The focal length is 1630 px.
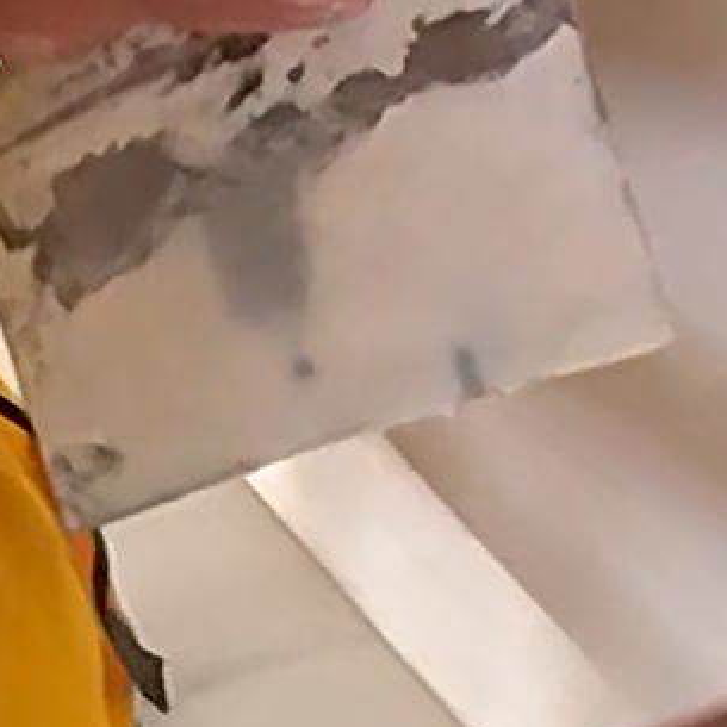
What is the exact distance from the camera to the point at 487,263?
0.919 feet

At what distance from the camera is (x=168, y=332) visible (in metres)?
0.320

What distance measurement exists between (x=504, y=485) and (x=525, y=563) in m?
0.040

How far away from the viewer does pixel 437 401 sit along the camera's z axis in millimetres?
291

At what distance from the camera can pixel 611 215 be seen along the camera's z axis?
0.871ft

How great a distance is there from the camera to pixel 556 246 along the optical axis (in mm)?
272

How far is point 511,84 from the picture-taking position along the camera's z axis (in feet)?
0.889

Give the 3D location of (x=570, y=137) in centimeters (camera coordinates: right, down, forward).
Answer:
(3.3, -3.6, 26.7)

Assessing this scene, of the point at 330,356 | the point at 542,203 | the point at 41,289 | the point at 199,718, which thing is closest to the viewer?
the point at 542,203

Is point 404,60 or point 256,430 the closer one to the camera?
point 404,60

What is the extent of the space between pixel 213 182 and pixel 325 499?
90.9 cm

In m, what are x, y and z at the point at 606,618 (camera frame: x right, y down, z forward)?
(0.077, 0.081, 0.517)

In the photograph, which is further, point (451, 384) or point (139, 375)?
point (139, 375)

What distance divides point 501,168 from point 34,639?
11.21 inches

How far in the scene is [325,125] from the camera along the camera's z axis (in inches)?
11.51

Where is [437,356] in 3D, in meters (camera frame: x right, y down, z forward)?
(0.013, -0.001, 0.289)

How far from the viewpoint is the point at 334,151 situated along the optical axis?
0.959 ft

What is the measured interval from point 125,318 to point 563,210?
98 millimetres

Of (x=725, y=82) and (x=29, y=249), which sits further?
(x=29, y=249)

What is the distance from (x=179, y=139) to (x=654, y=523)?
0.196 meters

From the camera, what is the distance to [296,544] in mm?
1354

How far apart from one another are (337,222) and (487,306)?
32mm

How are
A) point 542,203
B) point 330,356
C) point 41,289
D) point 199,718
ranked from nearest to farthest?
point 542,203 < point 330,356 < point 41,289 < point 199,718
